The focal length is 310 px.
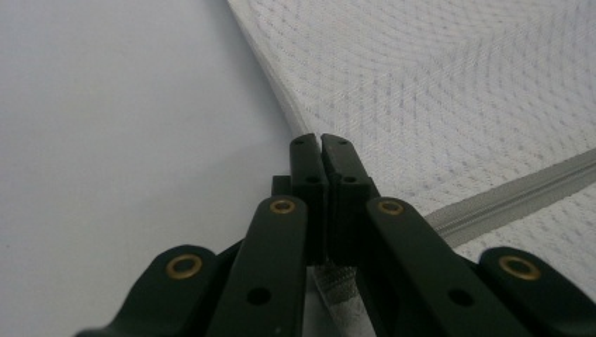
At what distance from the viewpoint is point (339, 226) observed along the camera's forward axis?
0.269ft

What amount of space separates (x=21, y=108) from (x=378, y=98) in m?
0.139

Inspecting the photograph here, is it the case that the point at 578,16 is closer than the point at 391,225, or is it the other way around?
the point at 391,225

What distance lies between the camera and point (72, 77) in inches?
4.79

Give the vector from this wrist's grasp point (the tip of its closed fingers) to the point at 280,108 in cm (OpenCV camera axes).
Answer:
(-1.7, -2.5, 0.7)

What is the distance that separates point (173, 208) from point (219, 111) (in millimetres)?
41

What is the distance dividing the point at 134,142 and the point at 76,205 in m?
0.028

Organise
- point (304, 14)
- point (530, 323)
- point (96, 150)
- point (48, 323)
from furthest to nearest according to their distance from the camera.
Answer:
point (304, 14)
point (96, 150)
point (48, 323)
point (530, 323)

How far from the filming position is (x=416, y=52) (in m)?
0.145

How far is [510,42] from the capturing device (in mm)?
150

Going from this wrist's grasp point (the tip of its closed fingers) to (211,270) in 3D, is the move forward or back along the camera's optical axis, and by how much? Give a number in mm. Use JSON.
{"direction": "back", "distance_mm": 52}

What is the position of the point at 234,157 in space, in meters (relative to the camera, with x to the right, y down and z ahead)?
(-0.024, -0.004, 0.114)

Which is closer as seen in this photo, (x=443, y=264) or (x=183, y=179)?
(x=443, y=264)

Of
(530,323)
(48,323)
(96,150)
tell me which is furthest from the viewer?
(96,150)

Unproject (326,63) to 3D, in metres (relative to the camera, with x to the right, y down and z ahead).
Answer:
(0.013, -0.048, 0.140)

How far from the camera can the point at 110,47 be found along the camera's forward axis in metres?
0.129

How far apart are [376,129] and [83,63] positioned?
0.122 m

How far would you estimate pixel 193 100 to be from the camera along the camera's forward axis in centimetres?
12.2

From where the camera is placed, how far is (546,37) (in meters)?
0.151

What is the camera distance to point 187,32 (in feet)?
0.441

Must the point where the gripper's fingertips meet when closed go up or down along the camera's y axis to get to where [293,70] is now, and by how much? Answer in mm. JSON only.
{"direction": "up", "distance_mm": 45}

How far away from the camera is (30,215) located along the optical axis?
0.101 metres

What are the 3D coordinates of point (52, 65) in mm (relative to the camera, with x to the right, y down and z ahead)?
(-100, -42, 123)

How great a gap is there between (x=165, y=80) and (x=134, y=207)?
2.09 inches

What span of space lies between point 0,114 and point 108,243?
6.8 centimetres

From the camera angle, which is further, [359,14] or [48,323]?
[359,14]

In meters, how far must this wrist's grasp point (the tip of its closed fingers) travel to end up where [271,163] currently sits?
0.020
